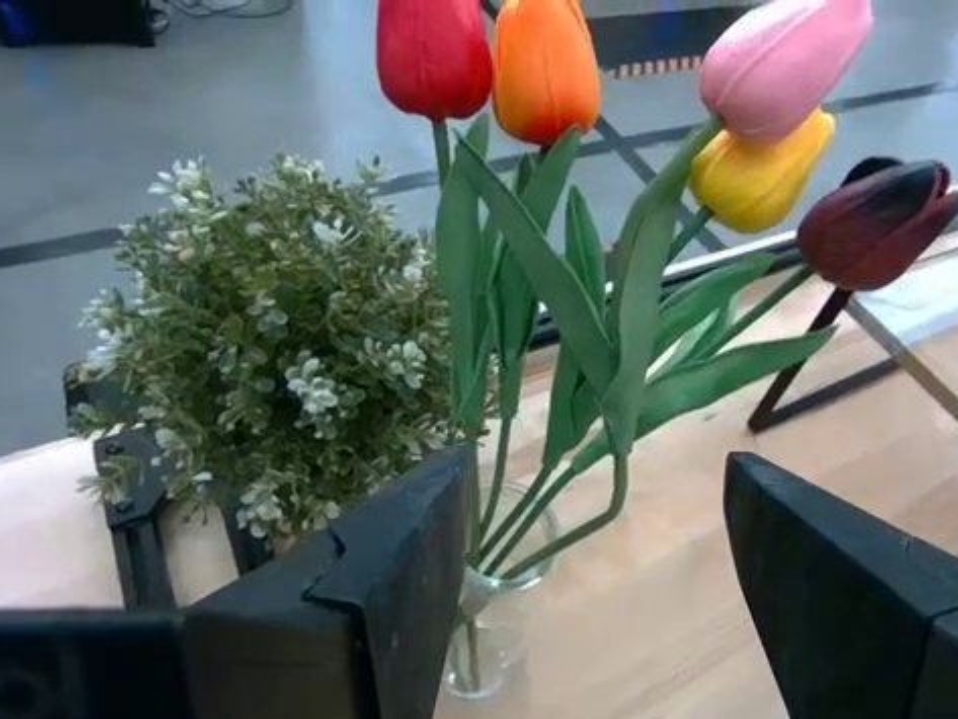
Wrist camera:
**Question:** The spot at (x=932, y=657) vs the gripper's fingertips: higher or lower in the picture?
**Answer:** lower

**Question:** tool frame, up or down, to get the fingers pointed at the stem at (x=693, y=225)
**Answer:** up

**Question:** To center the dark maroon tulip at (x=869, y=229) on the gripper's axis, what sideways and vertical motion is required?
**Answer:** right: 8.5 cm, then up: 2.9 cm

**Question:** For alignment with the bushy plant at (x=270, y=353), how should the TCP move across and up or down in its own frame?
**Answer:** left: 12.4 cm, then down: 3.0 cm

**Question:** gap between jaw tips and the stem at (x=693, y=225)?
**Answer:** 12.5 cm

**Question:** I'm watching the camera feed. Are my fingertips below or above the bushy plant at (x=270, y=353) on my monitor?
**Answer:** below

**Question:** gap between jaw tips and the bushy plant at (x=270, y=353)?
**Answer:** 20.3 cm

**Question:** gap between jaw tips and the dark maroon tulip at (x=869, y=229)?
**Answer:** 13.3 cm

